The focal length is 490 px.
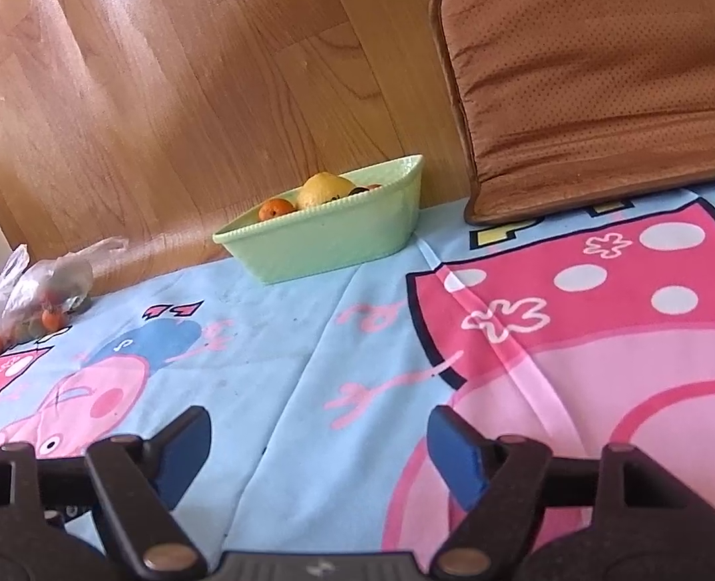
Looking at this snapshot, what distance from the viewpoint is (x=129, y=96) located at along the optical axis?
0.517 metres

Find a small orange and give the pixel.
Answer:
[276, 208]

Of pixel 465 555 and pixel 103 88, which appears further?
pixel 103 88

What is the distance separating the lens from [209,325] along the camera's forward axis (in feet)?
1.175

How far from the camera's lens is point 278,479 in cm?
18.3

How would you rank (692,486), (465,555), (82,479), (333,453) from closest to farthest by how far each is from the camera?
(465,555) → (82,479) → (692,486) → (333,453)

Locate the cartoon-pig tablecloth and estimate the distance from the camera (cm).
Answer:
[301, 337], 28.9 cm

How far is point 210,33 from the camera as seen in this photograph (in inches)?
17.90

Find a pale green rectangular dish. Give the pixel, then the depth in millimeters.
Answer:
[329, 243], 366 millimeters

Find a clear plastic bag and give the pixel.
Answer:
(26, 297)

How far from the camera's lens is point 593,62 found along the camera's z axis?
39.0cm

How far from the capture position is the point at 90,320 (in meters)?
0.503

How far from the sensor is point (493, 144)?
0.448 metres

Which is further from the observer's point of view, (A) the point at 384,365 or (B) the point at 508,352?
(A) the point at 384,365

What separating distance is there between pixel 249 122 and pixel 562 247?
36.9cm

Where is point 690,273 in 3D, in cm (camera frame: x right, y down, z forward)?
(16.1, -0.9, 20.1)

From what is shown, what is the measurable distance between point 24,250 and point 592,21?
2.315ft

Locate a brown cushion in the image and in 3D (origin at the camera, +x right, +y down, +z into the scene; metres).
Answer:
(628, 64), at (0.257, -0.209, 0.381)

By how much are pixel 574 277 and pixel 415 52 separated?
0.309 metres

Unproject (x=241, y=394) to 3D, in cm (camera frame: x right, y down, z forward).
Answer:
(-6.0, 5.4, 25.1)

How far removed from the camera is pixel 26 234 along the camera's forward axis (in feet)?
2.213

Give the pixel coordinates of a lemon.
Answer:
(325, 189)

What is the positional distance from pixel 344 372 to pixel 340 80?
1.131 ft
